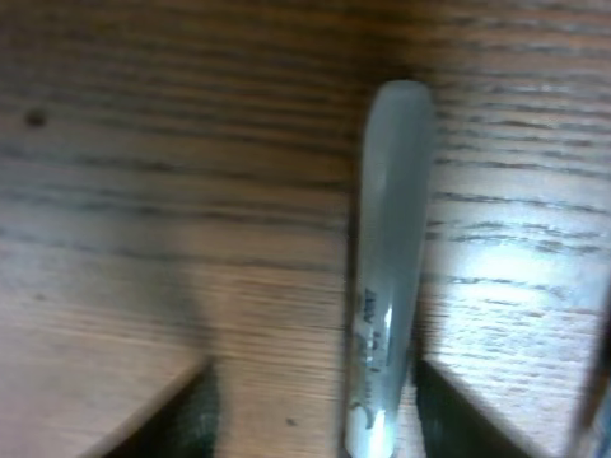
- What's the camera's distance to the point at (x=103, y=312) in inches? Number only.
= 3.9
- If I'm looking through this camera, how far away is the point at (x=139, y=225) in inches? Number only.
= 3.3
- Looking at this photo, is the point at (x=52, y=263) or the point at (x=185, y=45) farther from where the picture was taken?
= point at (x=52, y=263)
